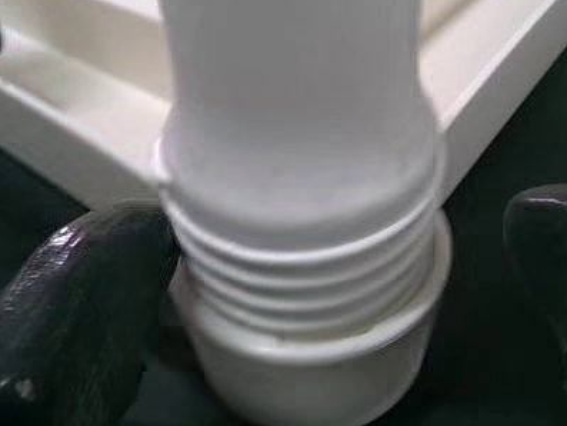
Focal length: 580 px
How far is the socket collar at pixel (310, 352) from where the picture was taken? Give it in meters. 0.084 meters.
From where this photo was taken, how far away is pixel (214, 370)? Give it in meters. 0.101 meters.
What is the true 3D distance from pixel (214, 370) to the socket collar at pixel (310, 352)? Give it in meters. 0.024 meters.
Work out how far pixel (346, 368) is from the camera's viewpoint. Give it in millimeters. 88 millimeters.
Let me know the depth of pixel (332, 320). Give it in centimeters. 8.2 centimeters.
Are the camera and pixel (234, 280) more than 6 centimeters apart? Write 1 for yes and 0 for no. 1
